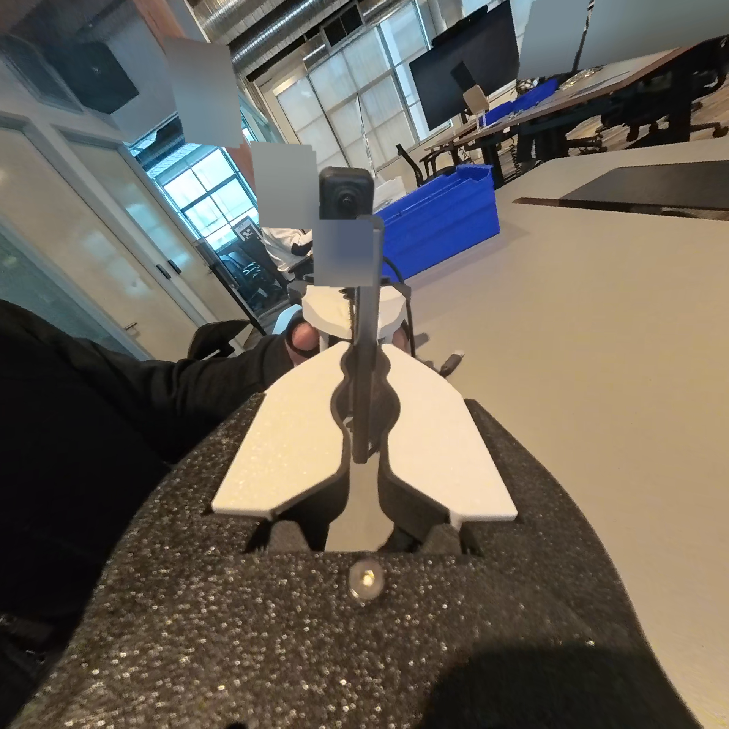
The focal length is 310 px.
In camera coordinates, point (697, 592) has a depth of 12 centimetres.
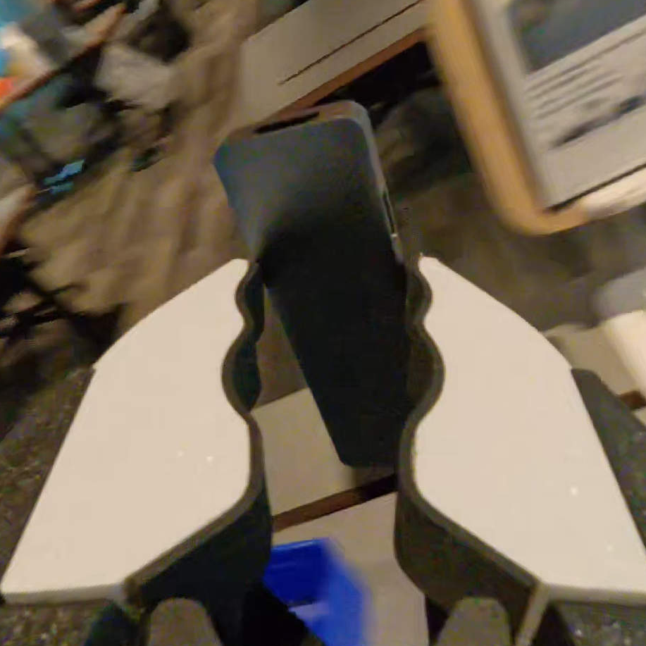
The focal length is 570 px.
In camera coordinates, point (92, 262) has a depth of 341 centimetres.
